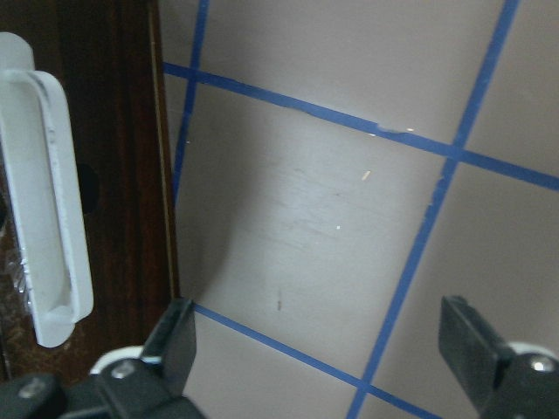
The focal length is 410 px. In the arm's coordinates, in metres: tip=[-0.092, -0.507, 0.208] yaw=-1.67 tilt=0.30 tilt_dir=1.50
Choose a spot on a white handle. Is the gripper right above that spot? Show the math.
White handle: at (36, 133)
Spot straight below the gripper: (376, 203)
Gap right in the image ≈ -0.188 m
Gap up in the image ≈ 0.066 m
Image right, in the arm's axes = (cos(yaw), sin(yaw)) = (cos(-1.67), sin(-1.67)) = (-0.099, -0.995)
Image up, in the arm's axes = (-sin(yaw), cos(yaw)) = (0.995, -0.099)
Move = gap right × image right + gap up × image up = -0.188 × (-0.099, -0.995) + 0.066 × (0.995, -0.099) = (0.084, 0.181) m
Target = tip + move = (-0.092, -0.507) + (0.084, 0.181) = (-0.008, -0.326) m
Length of the move = √(0.084² + 0.181²) = 0.200 m
Lined up (within 0.02 m)? 0.200 ≥ 0.02, so no
